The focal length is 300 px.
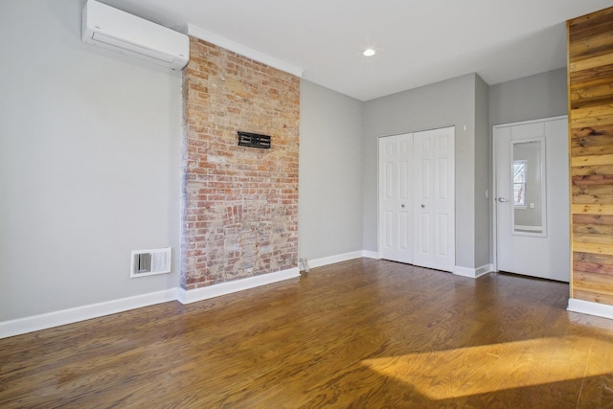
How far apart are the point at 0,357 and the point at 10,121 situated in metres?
1.76

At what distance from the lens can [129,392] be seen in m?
1.72

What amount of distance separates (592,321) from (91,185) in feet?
15.4

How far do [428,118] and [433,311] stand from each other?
305 cm

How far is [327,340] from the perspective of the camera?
2.36 meters

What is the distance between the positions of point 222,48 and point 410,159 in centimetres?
324

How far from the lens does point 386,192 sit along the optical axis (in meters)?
5.33

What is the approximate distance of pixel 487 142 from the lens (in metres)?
4.57

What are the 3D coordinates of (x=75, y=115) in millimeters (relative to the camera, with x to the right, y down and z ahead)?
(-2055, -791, 2695)

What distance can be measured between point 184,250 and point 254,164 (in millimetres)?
1320

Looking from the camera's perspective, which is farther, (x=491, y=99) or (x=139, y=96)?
(x=491, y=99)

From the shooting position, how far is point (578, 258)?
9.67ft

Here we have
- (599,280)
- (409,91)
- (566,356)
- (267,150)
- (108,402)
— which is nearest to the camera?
(108,402)

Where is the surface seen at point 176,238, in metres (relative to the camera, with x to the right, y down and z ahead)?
(-1.42, 0.38, 3.31)

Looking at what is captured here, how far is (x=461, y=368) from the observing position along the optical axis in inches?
77.2

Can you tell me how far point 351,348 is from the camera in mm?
2227

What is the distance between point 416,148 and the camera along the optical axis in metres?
4.90

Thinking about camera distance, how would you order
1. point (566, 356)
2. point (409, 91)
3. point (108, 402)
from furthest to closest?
point (409, 91)
point (566, 356)
point (108, 402)

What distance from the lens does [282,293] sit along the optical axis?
3.52 m

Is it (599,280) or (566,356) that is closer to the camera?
(566,356)

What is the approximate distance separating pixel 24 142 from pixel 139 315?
1.75 metres

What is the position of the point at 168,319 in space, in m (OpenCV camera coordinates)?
(-1.26, 1.05, 2.76)

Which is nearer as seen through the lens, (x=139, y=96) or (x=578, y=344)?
(x=578, y=344)
